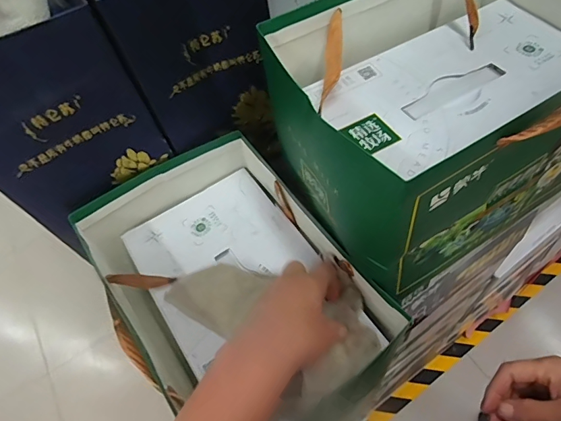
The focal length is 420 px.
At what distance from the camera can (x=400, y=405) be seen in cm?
127.5

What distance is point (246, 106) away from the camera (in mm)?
473

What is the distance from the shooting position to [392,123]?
0.337m

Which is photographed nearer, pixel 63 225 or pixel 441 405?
pixel 63 225

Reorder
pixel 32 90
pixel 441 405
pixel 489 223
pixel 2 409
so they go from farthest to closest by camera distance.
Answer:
1. pixel 2 409
2. pixel 441 405
3. pixel 489 223
4. pixel 32 90

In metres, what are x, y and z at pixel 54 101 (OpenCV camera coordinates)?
(-0.181, -0.089, 0.357)

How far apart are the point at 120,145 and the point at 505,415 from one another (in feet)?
1.451

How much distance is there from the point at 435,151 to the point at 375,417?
3.870 ft

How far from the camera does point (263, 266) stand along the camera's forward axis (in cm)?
45.2

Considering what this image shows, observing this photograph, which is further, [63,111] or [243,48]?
[243,48]

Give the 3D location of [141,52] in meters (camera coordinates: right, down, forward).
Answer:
(-0.117, -0.136, 0.367)

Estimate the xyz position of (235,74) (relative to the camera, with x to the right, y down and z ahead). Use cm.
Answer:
(-4.5, -14.3, 43.7)

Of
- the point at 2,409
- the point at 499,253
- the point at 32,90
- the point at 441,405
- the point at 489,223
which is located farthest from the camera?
the point at 2,409

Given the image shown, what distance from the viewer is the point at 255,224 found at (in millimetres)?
478

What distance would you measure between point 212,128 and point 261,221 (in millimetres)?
116

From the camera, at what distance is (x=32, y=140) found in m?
0.369

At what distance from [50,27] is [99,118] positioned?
0.280 ft

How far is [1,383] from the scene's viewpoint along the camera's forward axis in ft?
5.474

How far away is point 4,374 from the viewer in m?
1.690

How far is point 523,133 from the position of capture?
249 millimetres

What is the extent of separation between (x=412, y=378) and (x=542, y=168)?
1.120 metres

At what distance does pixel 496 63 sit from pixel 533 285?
4.095 ft

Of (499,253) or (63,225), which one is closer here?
(63,225)
